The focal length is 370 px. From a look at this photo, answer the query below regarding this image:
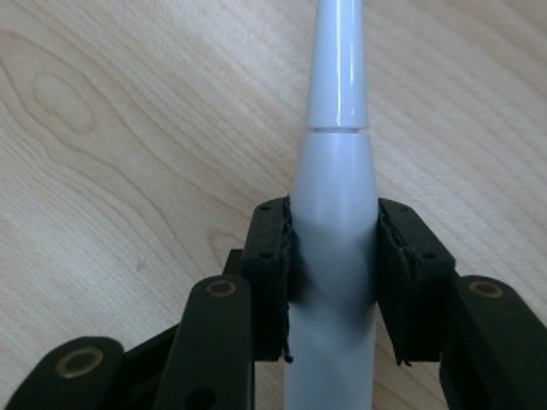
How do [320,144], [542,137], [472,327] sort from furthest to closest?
[542,137]
[320,144]
[472,327]

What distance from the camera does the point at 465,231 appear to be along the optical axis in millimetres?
117

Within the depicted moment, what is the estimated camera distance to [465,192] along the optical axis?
116 millimetres

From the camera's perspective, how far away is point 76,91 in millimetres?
127

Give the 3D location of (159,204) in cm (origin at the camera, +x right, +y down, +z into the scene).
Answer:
(-3.8, 0.0, 12.7)

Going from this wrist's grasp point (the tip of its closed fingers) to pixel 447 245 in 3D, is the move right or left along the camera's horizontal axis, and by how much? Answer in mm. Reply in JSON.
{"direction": "right", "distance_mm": 41}

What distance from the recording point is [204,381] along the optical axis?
0.164 ft

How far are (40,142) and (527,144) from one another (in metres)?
0.16

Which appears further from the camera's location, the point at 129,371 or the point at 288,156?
the point at 288,156

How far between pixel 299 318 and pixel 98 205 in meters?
0.08

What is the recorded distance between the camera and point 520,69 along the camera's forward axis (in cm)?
11.2

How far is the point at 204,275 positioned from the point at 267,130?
5.3 cm

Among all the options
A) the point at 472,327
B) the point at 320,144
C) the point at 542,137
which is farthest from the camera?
the point at 542,137

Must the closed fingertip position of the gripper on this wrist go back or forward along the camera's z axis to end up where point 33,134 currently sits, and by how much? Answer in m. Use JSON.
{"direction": "forward", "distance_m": 0.018}

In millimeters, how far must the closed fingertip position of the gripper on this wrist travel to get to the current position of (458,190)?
45

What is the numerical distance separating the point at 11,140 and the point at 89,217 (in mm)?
37

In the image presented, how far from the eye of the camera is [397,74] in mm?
116

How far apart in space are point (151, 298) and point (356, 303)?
0.07 metres

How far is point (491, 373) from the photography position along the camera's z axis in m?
0.05

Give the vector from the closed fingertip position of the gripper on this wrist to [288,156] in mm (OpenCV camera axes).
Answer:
(-12, -22, 10)

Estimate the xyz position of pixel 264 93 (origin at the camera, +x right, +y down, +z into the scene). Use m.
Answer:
(-0.003, -0.036, 0.121)

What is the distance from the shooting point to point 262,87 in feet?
0.40

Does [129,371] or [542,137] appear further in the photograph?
[542,137]

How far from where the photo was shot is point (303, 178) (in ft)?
0.29

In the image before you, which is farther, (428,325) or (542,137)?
(542,137)

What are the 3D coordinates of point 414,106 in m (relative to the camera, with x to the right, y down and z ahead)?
(0.045, -0.032, 0.116)

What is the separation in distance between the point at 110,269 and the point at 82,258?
1.0 cm
